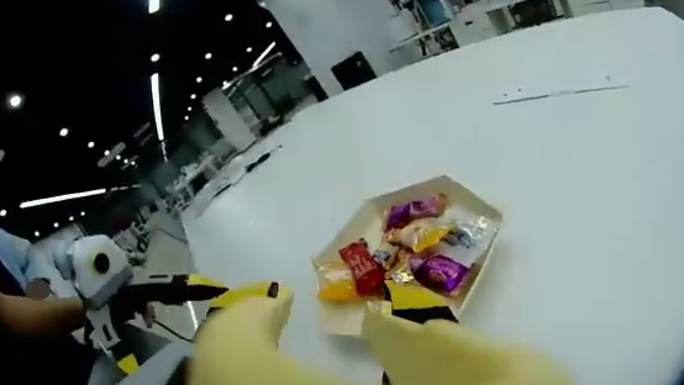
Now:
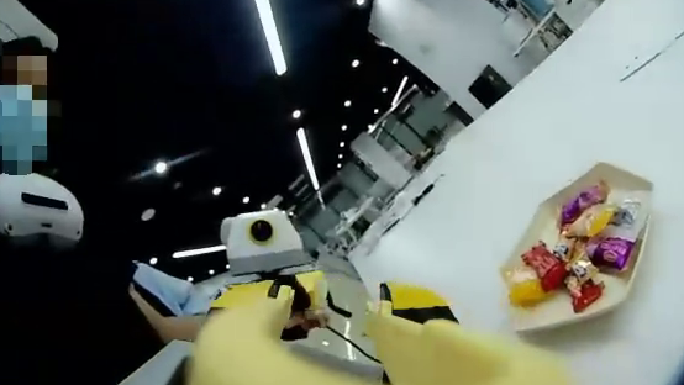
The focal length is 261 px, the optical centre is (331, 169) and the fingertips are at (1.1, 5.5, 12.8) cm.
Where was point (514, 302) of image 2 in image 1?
[325, 300]
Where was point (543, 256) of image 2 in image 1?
[362, 256]
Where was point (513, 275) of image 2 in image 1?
[326, 270]
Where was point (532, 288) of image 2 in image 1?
[346, 289]
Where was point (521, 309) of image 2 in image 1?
[332, 309]
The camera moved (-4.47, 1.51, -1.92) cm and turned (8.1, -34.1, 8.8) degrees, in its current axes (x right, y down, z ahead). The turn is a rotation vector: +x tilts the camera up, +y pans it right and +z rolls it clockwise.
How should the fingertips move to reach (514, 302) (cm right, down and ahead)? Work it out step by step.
In image 1: (325, 300)
Lens distortion: too large to triangulate
Depth by eye ~ 19.7 cm
Right of the camera ~ 19.2 cm
Down from the camera ~ 14.0 cm
From the fingertips = (right, down, depth) - fingertips = (19.2, 14.0, 19.7) - (1.1, 5.5, 12.8) = (18.1, 8.5, 6.9) cm
Is that point where the fingertips would close? no
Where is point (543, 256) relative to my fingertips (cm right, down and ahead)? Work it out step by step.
In image 1: (362, 256)
Lens distortion: too large to triangulate
Depth by eye ~ 21.1 cm
Right of the camera ~ 24.1 cm
Down from the camera ~ 9.9 cm
From the fingertips = (right, down, depth) - fingertips = (24.1, 9.9, 21.1) - (1.1, 5.5, 12.8) = (23.0, 4.4, 8.3) cm
Is that point where the fingertips would close? no
